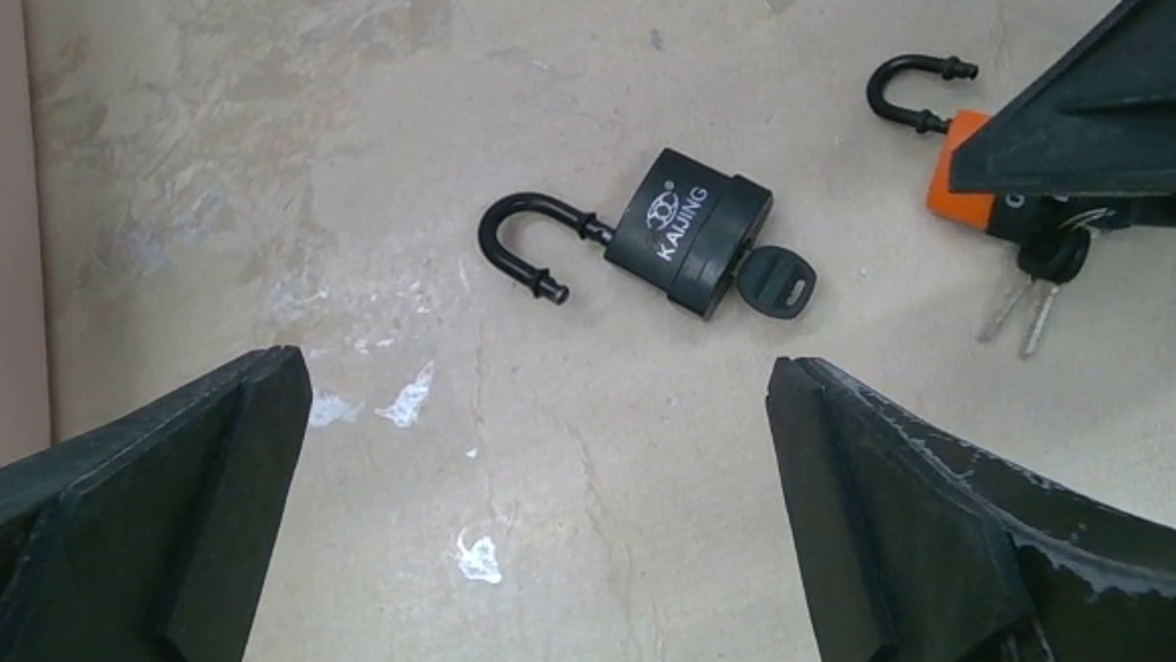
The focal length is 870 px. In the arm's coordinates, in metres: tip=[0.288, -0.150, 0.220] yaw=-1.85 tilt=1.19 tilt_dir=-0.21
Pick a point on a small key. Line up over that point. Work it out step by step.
Small key: at (1051, 253)
Spot straight below the gripper: (640, 463)
Gap right in the image ≈ 0.161 m
Gap up in the image ≈ 0.075 m
Image right, in the arm's axes = (cos(yaw), sin(yaw)) = (cos(-1.85), sin(-1.85)) = (-0.276, -0.961)
Image up, in the arm's axes = (-sin(yaw), cos(yaw)) = (0.961, -0.276)
Move = gap right * image right + gap up * image up = 0.161 * (-0.276, -0.961) + 0.075 * (0.961, -0.276) = (0.028, -0.175) m
New position = tip + move = (0.288, -0.150) + (0.028, -0.175) = (0.316, -0.325) m
Distance to move = sqrt(0.028^2 + (-0.175)^2) = 0.177 m
Lined up before the move (within 0.02 m)? 0.177 >= 0.02, so no
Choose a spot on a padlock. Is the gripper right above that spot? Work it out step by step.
Padlock: at (684, 233)
Spot straight below the gripper: (640, 463)
Gap right in the image ≈ 0.022 m
Gap up in the image ≈ 0.084 m
Image right, in the arm's axes = (cos(yaw), sin(yaw)) = (cos(-1.85), sin(-1.85)) = (-0.276, -0.961)
Image up, in the arm's axes = (-sin(yaw), cos(yaw)) = (0.961, -0.276)
Move = gap right * image right + gap up * image up = 0.022 * (-0.276, -0.961) + 0.084 * (0.961, -0.276) = (0.075, -0.044) m
New position = tip + move = (0.288, -0.150) + (0.075, -0.044) = (0.363, -0.194) m
Distance to move = sqrt(0.075^2 + (-0.044)^2) = 0.087 m
Lined up (within 0.02 m)? 0.087 >= 0.02, so no
